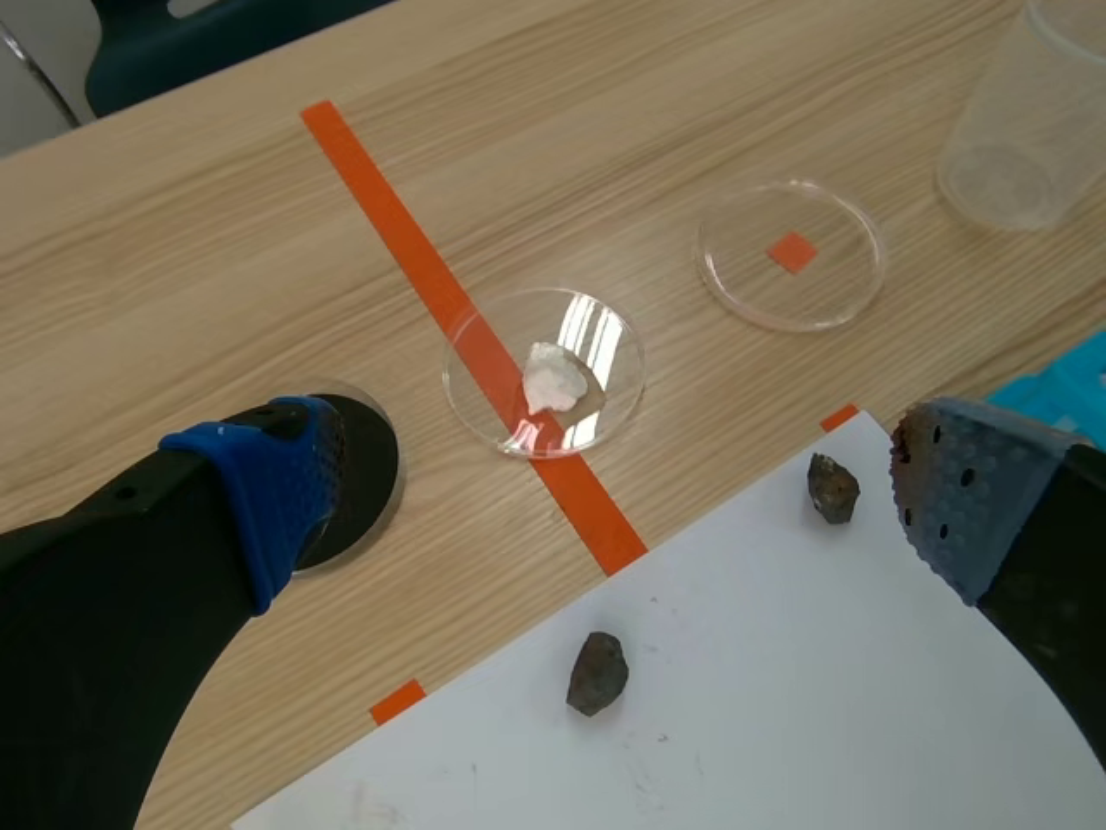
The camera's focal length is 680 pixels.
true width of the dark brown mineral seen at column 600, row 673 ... 1.8 cm
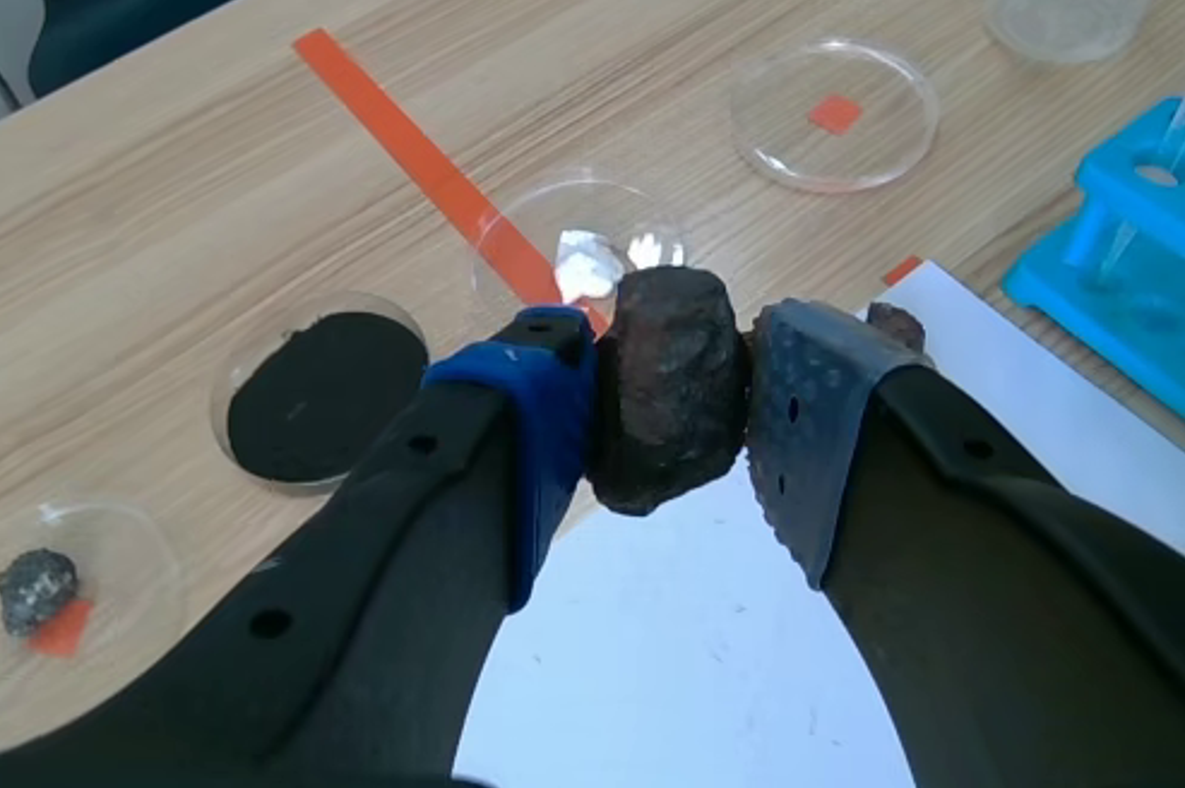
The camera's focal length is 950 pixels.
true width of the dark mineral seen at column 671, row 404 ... 2.0 cm
